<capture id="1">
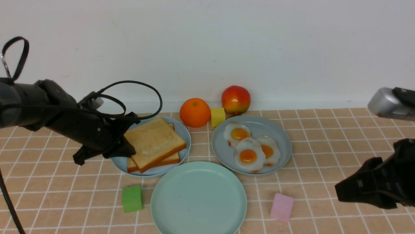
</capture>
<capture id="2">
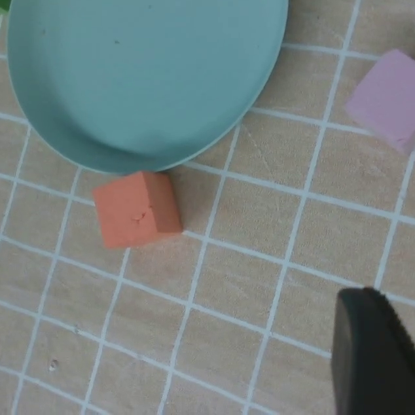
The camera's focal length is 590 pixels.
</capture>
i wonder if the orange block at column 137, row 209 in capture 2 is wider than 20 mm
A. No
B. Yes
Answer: B
